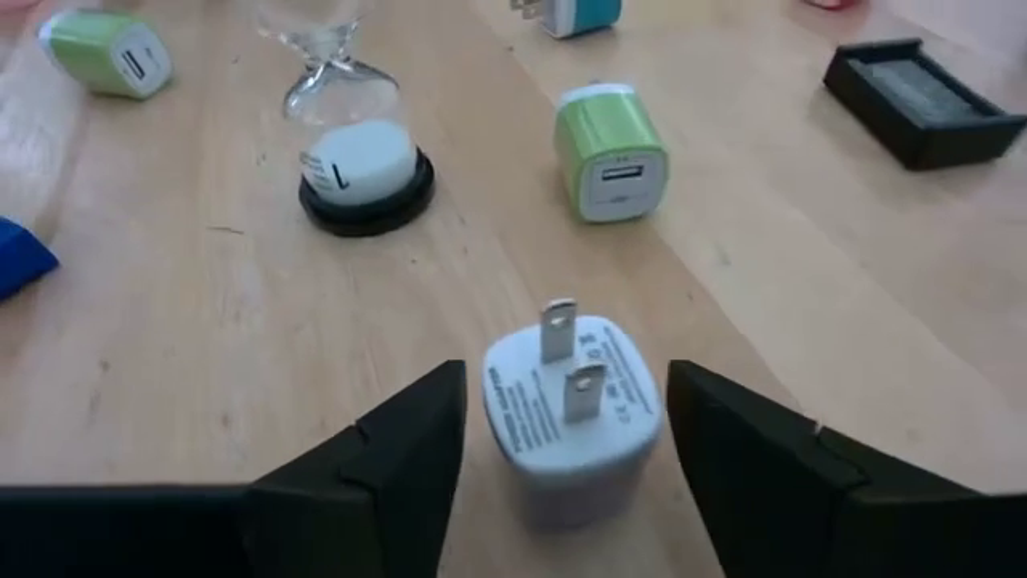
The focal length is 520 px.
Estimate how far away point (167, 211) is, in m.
0.182
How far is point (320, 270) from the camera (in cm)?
16.1
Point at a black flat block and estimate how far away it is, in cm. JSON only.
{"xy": [921, 105], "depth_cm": 18.5}
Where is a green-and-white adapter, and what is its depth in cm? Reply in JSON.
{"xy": [610, 153], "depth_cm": 14.9}
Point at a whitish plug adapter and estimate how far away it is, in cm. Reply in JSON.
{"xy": [572, 400], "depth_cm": 8.4}
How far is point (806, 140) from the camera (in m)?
0.194
